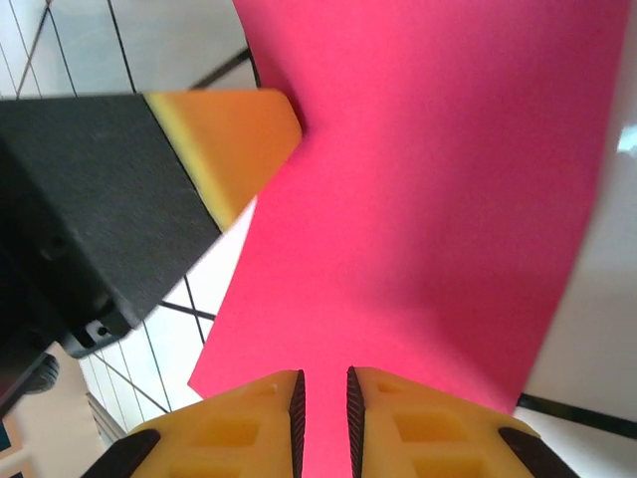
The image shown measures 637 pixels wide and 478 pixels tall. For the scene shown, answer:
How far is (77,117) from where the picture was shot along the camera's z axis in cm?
8.2

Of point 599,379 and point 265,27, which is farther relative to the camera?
point 265,27

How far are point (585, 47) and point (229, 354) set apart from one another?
18.1 centimetres

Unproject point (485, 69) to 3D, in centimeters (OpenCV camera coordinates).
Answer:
(3.2, -3.4, 7.5)

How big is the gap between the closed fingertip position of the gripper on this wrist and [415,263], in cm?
3.8

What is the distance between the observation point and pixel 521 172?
7.6 centimetres

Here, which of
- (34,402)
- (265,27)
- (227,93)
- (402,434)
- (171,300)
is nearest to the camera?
(402,434)

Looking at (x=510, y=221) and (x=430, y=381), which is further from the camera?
(x=430, y=381)

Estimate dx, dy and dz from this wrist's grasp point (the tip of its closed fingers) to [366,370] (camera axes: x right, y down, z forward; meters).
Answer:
(0.008, -0.007, -0.008)

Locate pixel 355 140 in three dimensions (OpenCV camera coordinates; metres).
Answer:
(0.010, -0.027, 0.103)

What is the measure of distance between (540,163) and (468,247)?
0.076 feet

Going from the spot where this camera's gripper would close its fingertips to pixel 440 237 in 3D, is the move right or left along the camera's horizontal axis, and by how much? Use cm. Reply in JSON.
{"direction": "right", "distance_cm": 2.7}

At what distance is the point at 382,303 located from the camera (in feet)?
0.36

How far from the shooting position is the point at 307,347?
0.14m

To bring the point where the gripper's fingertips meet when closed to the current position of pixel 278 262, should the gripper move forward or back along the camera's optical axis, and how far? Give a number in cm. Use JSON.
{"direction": "forward", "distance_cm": 5.0}

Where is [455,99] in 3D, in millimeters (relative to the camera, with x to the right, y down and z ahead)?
(28, -30, 81)

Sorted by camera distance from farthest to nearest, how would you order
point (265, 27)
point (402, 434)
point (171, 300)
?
point (171, 300) > point (265, 27) > point (402, 434)

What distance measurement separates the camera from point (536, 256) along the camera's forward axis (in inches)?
3.06

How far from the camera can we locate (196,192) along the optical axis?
0.299 ft

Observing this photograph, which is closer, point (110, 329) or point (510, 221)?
point (510, 221)

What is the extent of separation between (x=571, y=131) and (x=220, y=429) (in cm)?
8.1

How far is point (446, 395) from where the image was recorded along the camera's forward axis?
73mm

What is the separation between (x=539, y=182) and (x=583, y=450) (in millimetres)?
57

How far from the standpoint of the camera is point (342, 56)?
0.322ft

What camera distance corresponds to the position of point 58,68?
10.77 inches

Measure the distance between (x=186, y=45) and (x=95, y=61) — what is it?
10.9cm

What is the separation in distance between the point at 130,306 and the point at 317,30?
0.09m
